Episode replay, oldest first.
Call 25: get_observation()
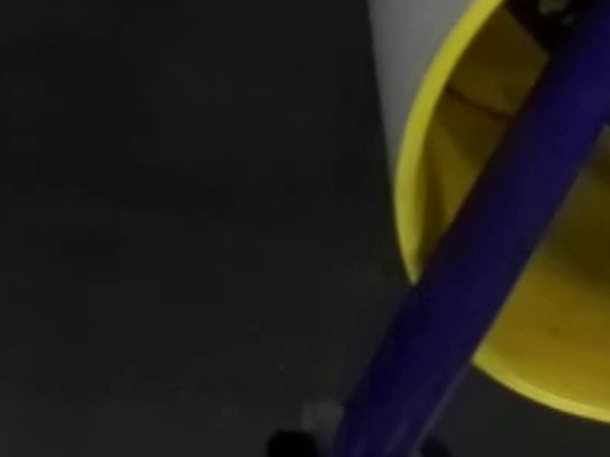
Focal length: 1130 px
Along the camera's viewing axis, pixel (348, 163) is 263mm out.
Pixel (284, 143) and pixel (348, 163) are 16mm apart.
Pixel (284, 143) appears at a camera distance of 260mm.
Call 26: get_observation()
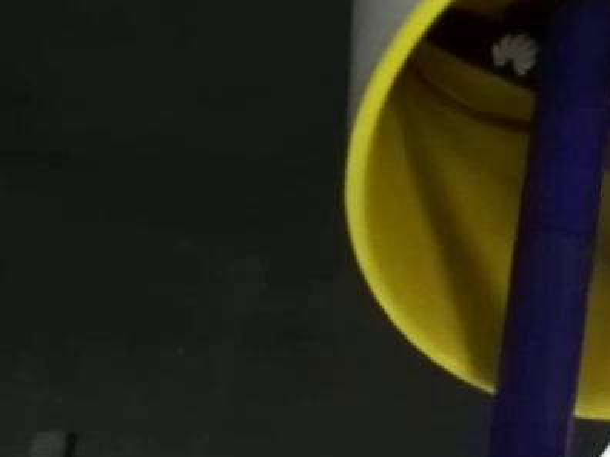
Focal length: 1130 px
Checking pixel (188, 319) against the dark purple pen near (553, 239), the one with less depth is the dark purple pen near (553, 239).
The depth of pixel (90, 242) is 289mm.
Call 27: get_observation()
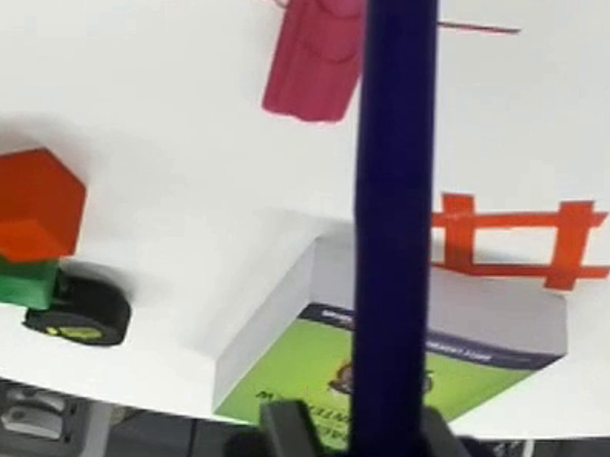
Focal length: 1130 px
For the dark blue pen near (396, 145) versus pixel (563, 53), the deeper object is pixel (563, 53).
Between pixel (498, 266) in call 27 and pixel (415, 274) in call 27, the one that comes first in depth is pixel (415, 274) in call 27.
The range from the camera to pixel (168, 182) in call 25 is 267mm.
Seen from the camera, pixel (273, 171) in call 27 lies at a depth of 663mm.
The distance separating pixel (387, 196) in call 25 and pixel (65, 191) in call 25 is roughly 77mm.
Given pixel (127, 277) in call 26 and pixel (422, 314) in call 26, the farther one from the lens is pixel (127, 277) in call 26.
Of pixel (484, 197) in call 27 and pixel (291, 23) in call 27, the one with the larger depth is pixel (484, 197) in call 27.
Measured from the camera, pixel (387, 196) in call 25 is 269mm away.
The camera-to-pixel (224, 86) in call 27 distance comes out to 595mm.
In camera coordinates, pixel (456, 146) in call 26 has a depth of 222mm.
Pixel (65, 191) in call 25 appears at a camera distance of 268mm.
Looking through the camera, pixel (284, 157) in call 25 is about 262mm away.
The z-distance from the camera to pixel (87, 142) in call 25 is 261mm.
